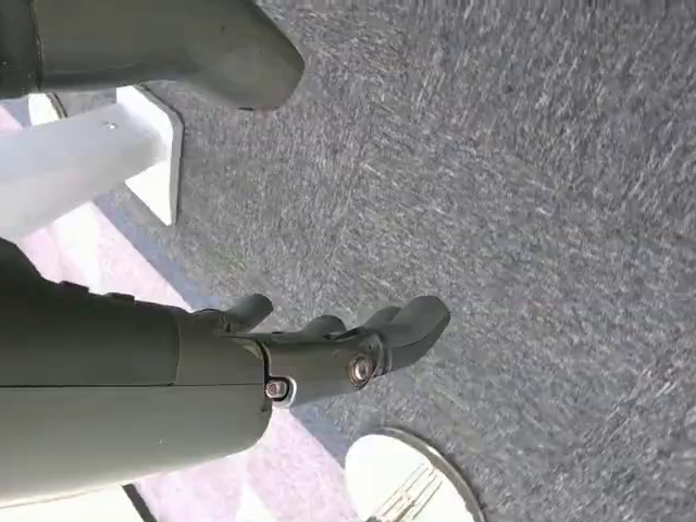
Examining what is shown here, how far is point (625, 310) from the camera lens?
0.581 m

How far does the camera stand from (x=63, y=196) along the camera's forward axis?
0.925 m

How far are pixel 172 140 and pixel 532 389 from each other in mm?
890

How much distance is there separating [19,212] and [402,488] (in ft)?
2.969

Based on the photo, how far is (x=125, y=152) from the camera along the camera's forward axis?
1.023 meters

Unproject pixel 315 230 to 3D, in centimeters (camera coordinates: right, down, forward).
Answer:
(-6.1, -5.8, 88.1)

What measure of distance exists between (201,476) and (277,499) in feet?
1.609

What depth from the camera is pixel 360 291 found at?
0.860 meters

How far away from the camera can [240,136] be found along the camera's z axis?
92.8 centimetres

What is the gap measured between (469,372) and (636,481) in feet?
0.827

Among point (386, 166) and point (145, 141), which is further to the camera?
point (145, 141)

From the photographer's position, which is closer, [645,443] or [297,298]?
[645,443]

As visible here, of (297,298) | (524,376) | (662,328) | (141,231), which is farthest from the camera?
(141,231)

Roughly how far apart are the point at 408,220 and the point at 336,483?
2.401 feet

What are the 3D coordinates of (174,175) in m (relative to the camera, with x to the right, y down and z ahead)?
(-0.424, -0.209, 1.123)

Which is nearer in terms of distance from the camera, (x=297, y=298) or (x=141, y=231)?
(x=297, y=298)

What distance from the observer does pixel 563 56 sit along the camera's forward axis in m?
0.534

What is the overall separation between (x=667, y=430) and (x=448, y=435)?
0.338 metres

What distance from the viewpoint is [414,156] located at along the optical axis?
69.6cm

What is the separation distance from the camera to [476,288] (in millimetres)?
703

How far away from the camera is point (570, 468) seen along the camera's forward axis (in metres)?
0.703

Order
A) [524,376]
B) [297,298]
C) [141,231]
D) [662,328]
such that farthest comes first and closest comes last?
1. [141,231]
2. [297,298]
3. [524,376]
4. [662,328]

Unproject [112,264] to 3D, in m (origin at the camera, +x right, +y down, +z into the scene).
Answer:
(-0.834, 0.013, 1.610)
